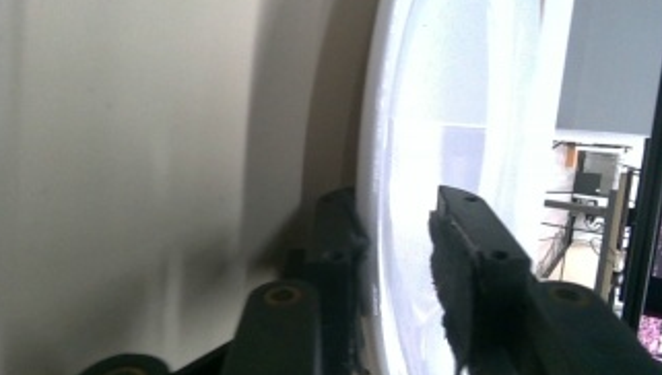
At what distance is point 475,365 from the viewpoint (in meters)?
0.08

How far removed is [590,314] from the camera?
0.07 meters

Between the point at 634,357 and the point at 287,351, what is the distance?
4.6cm

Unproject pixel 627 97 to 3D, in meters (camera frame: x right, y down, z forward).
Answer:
(0.706, -0.214, 1.025)

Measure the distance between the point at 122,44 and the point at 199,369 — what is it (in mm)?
55

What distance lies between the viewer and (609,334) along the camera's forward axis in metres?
0.06

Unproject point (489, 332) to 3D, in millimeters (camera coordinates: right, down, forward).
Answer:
(28, 26, 77)

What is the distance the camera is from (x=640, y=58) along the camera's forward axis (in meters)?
0.99

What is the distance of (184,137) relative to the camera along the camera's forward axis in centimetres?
9.1

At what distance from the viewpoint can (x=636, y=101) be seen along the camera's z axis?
1.02 metres

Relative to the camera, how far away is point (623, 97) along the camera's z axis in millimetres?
1031

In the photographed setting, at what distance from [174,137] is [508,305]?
7.0cm

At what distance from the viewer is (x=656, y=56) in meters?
0.97

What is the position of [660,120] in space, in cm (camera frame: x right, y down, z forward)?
(70.7, -14.4, 91.7)

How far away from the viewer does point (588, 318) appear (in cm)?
6.5
